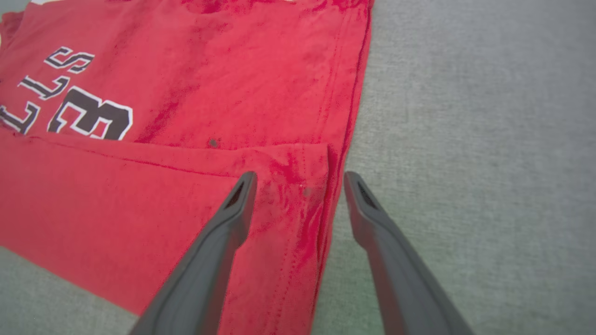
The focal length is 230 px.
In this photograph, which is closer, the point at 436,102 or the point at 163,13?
the point at 436,102

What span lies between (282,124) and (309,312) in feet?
0.330

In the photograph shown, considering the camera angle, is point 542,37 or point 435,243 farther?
point 542,37

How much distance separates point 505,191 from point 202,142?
0.558 ft

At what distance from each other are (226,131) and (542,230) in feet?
0.576

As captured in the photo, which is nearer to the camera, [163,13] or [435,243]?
[435,243]

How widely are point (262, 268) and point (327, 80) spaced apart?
12.0 cm

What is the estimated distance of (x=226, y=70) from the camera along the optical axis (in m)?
0.165

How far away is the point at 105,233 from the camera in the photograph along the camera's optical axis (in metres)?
0.130

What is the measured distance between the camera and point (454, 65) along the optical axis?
0.484ft

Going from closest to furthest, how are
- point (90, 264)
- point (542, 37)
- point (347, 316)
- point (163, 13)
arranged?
point (347, 316)
point (90, 264)
point (542, 37)
point (163, 13)

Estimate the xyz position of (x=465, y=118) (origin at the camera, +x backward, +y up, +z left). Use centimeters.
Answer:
(-13.1, 2.7, -9.8)

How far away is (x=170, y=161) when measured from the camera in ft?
0.456

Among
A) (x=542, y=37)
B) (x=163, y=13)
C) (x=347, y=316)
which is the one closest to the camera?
(x=347, y=316)

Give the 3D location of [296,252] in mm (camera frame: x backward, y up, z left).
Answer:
(-111, -43, 1)

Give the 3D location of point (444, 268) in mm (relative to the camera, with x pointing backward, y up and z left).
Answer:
(-104, -48, -68)

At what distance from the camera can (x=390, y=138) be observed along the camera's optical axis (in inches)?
5.11

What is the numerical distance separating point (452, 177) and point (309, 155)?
0.248ft

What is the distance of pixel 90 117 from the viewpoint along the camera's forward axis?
0.163m

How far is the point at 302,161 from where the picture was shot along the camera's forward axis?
4.88 inches

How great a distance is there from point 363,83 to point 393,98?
0.071ft

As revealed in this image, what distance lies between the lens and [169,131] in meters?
0.148

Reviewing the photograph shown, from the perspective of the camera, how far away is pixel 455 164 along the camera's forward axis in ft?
0.396
